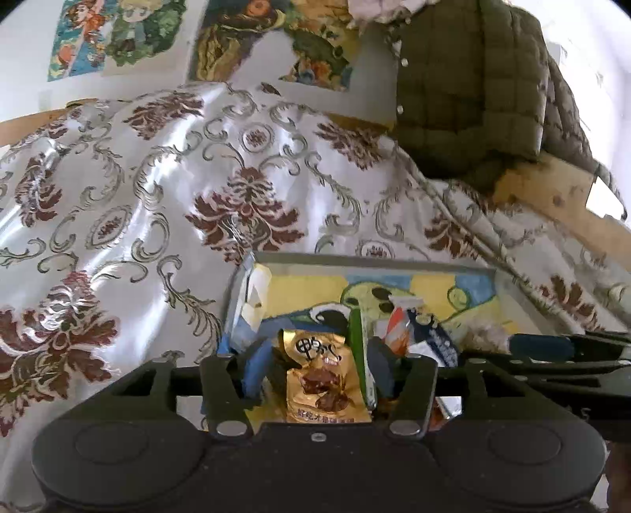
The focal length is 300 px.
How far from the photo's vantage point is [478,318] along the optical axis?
323 millimetres

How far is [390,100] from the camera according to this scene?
910 mm

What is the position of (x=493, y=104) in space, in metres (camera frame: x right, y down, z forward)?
(0.379, -0.364, 0.479)

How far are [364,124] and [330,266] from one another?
70.8cm

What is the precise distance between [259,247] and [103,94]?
33.05 inches

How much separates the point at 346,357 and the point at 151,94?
26.03 inches

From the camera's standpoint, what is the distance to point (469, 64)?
0.49m

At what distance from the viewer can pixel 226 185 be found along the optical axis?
403 mm

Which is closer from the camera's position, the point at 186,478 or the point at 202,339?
the point at 186,478

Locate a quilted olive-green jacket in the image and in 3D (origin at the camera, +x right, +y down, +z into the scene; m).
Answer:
(465, 95), at (0.343, -0.414, 0.536)

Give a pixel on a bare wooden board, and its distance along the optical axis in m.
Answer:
(552,197), 0.433 m

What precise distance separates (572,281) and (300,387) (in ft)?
1.32

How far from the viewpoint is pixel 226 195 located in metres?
0.40

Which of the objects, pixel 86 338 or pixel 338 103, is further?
pixel 338 103

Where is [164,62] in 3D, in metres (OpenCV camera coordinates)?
(-0.473, -0.641, 0.636)

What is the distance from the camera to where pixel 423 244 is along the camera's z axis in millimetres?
482

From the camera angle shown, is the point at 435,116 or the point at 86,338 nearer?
the point at 86,338

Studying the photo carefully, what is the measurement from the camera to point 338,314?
0.31m

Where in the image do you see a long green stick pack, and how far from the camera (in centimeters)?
(357, 336), 25.2 centimeters

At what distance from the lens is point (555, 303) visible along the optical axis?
1.002 ft
